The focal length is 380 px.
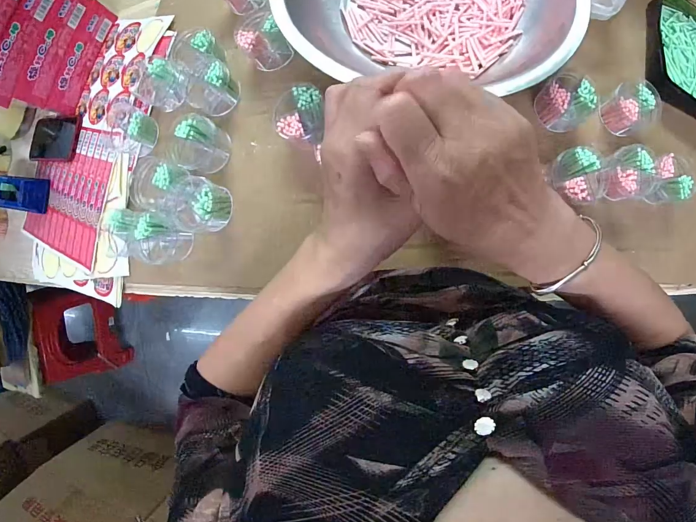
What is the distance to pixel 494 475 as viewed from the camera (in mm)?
163

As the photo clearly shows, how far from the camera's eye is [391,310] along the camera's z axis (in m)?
0.300

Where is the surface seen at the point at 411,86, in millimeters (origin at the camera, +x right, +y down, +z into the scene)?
(27, -81, 160)

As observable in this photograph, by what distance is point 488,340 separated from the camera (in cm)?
22.0

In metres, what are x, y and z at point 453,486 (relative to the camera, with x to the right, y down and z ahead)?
(0.046, 0.110, 0.153)

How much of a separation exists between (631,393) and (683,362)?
113 mm

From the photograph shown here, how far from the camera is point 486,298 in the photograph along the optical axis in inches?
11.65

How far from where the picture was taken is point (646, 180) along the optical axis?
32.3cm

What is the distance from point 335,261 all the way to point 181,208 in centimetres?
26.6

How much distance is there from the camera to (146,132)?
466mm

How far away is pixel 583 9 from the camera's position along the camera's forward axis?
28.6cm

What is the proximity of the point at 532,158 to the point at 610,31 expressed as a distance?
1.443ft

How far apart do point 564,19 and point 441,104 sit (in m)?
0.306

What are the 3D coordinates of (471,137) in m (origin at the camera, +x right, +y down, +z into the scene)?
(0.056, -0.058, 0.162)

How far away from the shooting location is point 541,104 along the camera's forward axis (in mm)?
386

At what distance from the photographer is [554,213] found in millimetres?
196
